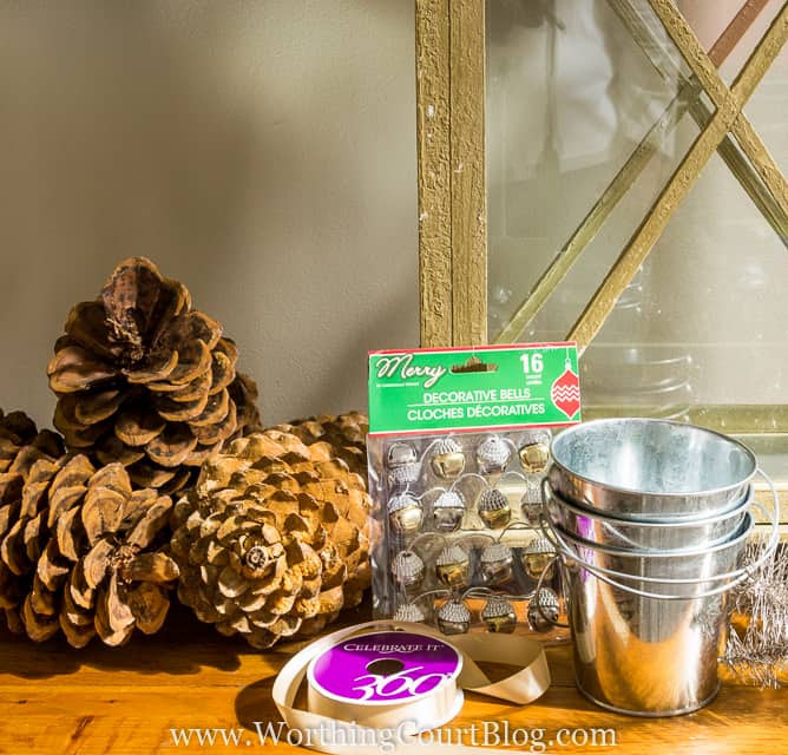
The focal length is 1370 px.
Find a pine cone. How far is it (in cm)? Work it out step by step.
Pixel: (149, 380)
Endpoints: (104, 288), (194, 477)
Apparent span = sqrt((194 - 104)^2 + (477 - 288)^2) = 209 px
Physical span ≈ 11.6 cm
Depth = focal length * physical span / apparent span = 1370 * 11.6 / 209 = 76.0 cm
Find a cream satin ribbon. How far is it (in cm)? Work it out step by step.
Pixel: (405, 713)
Endpoints: (280, 713), (546, 665)
Apparent span = sqrt((546 - 280)^2 + (713 - 665)^2) = 270 px
Physical span ≈ 13.5 cm
Depth = focal length * physical span / apparent span = 1370 * 13.5 / 270 = 68.5 cm
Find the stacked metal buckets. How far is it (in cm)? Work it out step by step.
Pixel: (649, 556)
Endpoints: (647, 419), (651, 714)
Apparent span = sqrt((651 - 647)^2 + (714 - 419)^2) = 295 px
Physical span ≈ 14.3 cm
Depth = focal length * physical span / apparent span = 1370 * 14.3 / 295 = 66.4 cm
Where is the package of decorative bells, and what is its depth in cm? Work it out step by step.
Pixel: (468, 485)
Endpoints: (464, 631), (468, 348)
Apparent span = sqrt((468 - 464)^2 + (631 - 348)^2) = 283 px
Physical span ≈ 15.3 cm
Depth = focal length * physical span / apparent span = 1370 * 15.3 / 283 = 74.1 cm
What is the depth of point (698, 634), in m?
0.666
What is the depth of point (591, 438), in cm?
72.6
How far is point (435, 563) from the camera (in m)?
0.744
